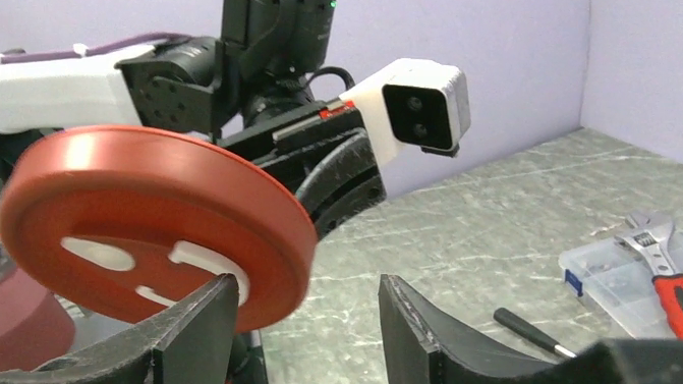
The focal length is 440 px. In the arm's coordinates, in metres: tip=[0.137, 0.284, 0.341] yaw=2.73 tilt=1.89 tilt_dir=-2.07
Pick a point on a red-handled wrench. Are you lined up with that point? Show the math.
Red-handled wrench: at (670, 287)
Where the gripper would land if lowered straight down: below the image
Gap right in the image ≈ 0.288 m
Gap up in the image ≈ 0.223 m
Image right, in the arm's axes = (cos(yaw), sin(yaw)) = (cos(2.73), sin(2.73)) = (-0.916, 0.400)
Image up, in the arm's axes = (-sin(yaw), cos(yaw)) = (-0.400, -0.916)
Move = gap right × image right + gap up × image up = 0.288 × (-0.916, 0.400) + 0.223 × (-0.400, -0.916) = (-0.353, -0.089) m
Goal = tip + move = (0.137, 0.284) + (-0.353, -0.089) = (-0.216, 0.195) m
Distance to move = √((-0.353)² + (-0.089)²) = 0.364 m
Lined up (within 0.02 m)? 0.364 ≥ 0.02, so no
